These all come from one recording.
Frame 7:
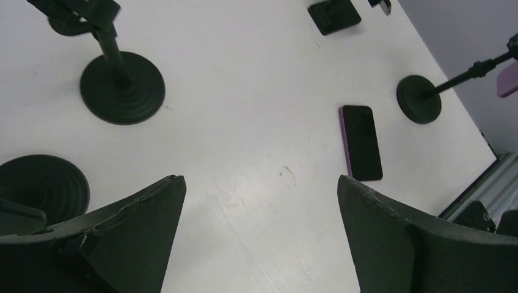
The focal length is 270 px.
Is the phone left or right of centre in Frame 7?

right

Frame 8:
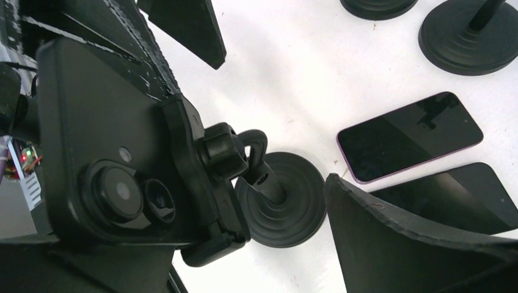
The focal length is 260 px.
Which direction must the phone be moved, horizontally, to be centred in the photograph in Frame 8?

left

